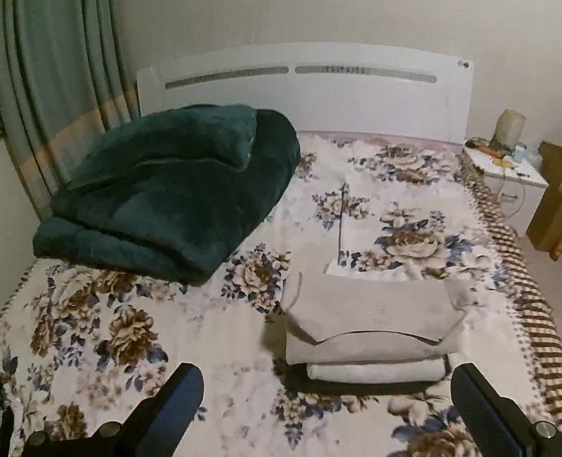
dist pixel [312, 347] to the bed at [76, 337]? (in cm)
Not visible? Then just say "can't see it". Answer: 62.6
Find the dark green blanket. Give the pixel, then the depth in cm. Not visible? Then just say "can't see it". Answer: [170, 193], 79.5 centimeters
